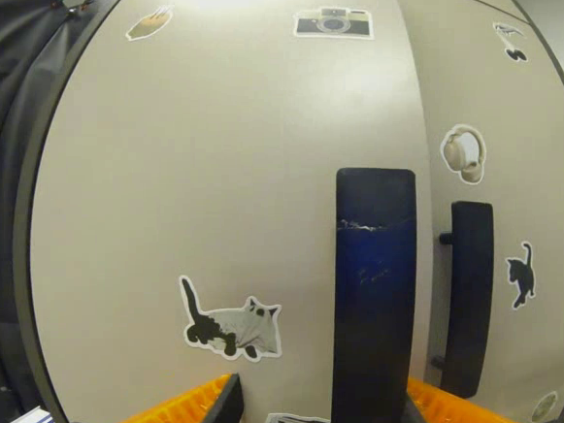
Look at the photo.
Input: Which sits closer to the camera, the surface at (506, 55) or the surface at (116, 384), in this frame?
Output: The surface at (116, 384).
Input: How far back from the lens is the surface at (65, 141) (centimetres)?
Output: Roughly 18.3 centimeters.
Input: How far from the camera would you say the surface at (289, 271) is (centimetres)?
Output: Roughly 14.8 centimeters.
Input: Say which is nearer to the lens: the surface at (388, 238) or the surface at (329, 374).
Output: The surface at (388, 238).
Input: Depth of the surface at (437, 417) from the viewer (centimetres)?
Output: Roughly 8.3 centimeters.
